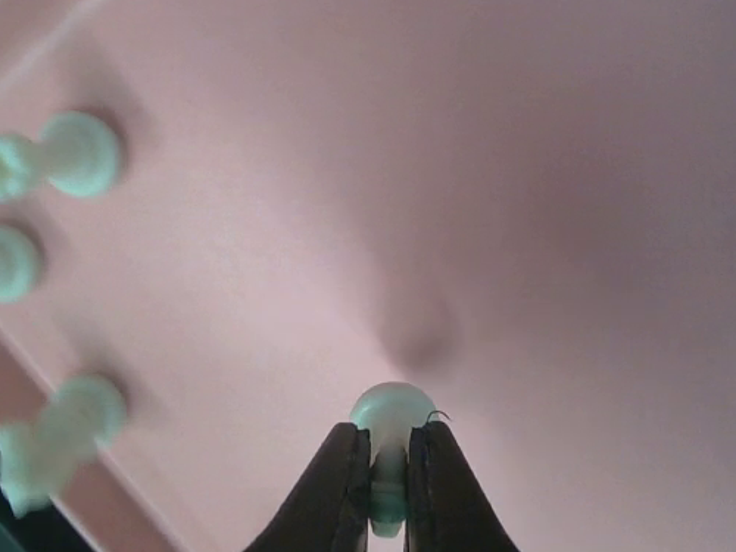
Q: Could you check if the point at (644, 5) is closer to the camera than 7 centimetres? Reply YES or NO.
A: NO
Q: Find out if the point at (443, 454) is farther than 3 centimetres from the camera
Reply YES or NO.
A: YES
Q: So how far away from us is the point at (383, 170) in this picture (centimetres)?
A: 11.7 centimetres
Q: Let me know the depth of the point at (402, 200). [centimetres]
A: 11.8 centimetres
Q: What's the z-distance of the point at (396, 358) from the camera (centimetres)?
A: 12.9 centimetres
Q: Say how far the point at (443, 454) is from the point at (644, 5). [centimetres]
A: 8.6 centimetres
